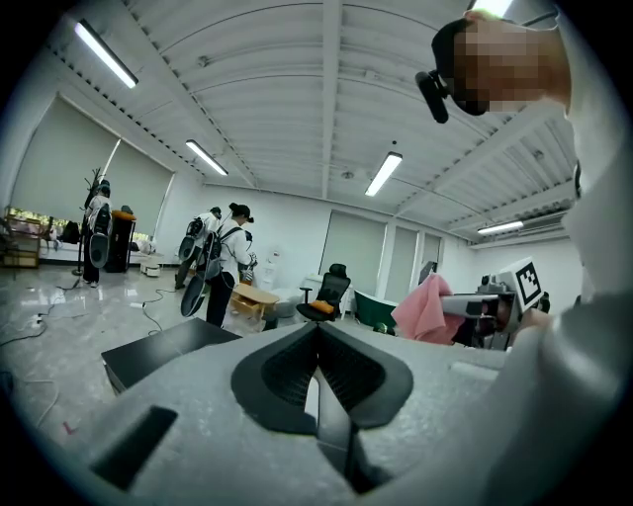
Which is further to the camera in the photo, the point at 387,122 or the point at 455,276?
the point at 455,276

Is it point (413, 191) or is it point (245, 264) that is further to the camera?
point (413, 191)

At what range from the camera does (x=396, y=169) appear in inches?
86.88

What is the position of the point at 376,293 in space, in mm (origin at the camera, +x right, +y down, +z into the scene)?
(1531, 1139, 3611)

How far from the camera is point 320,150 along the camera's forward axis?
2.229 metres

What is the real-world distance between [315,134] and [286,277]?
118.55 inches

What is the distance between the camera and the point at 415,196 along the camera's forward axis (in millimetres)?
2711

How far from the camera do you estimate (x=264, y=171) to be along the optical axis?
3213 millimetres

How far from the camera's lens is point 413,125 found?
1277mm

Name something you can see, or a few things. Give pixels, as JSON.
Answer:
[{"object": "ribbed ceiling", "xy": [326, 99]}]

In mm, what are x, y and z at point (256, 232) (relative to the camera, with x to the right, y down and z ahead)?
(-1560, -420, 3715)

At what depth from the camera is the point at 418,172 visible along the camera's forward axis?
2070mm

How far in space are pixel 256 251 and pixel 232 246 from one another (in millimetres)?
2308

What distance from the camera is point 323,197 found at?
11.631 feet

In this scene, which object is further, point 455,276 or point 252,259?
point 455,276

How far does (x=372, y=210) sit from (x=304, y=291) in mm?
2731

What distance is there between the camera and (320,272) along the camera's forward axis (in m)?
3.675

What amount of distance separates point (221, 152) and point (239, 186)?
156.5 cm
